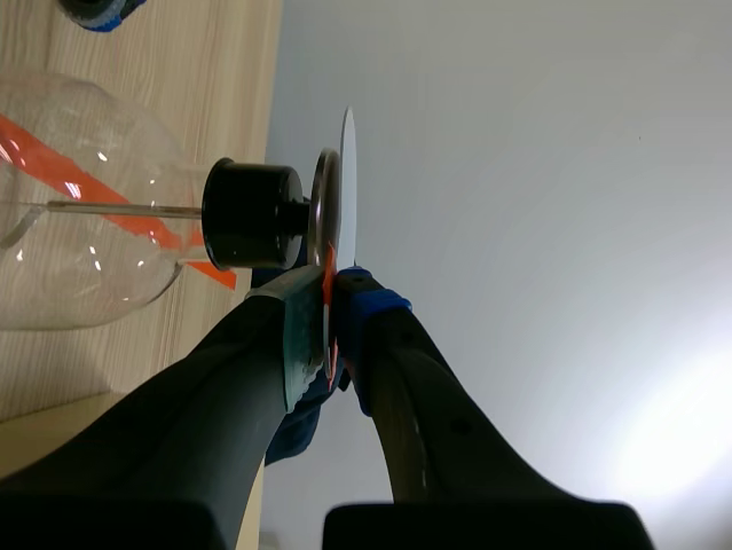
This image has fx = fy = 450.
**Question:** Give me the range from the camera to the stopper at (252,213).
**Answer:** Depth: 0.143 metres.

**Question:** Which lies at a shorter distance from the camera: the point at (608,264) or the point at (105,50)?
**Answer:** The point at (105,50), it seems.

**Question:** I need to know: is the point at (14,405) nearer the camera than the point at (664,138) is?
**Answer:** Yes

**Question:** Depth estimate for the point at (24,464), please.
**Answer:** Depth: 0.198 metres.

